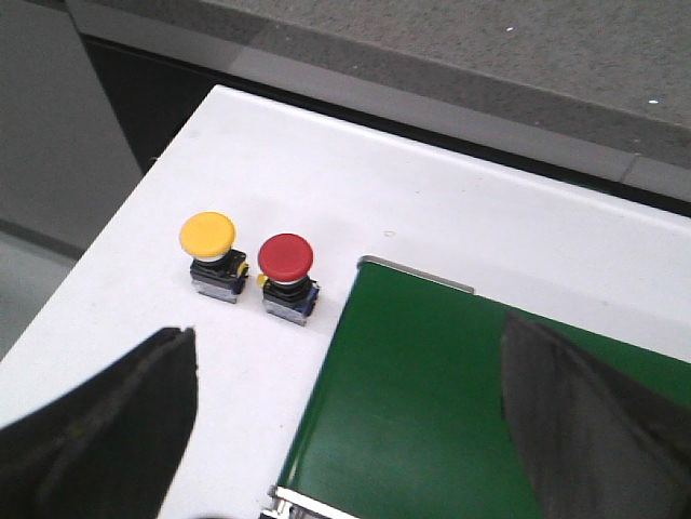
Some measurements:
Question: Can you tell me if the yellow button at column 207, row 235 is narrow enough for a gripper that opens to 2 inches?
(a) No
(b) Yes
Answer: b

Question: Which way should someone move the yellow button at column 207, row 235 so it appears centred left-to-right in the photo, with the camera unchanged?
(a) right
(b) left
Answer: a

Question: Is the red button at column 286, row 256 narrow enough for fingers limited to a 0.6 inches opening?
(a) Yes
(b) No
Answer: b

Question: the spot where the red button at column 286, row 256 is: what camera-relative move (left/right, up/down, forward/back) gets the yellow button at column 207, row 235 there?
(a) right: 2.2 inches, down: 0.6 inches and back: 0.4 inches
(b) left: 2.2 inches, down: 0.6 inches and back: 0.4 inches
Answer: a

